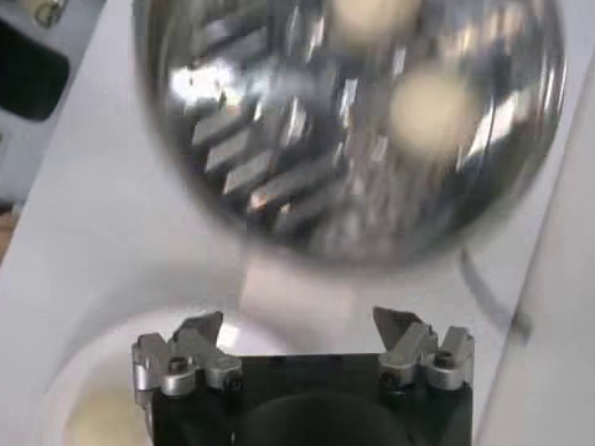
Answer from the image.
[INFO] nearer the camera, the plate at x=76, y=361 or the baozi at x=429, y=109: the baozi
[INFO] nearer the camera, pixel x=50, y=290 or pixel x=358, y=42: pixel x=358, y=42
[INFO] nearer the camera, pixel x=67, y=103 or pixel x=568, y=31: pixel x=67, y=103
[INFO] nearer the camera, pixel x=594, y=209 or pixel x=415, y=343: pixel x=415, y=343
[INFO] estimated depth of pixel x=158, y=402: 6 in
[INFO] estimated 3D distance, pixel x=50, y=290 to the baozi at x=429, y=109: 17 in
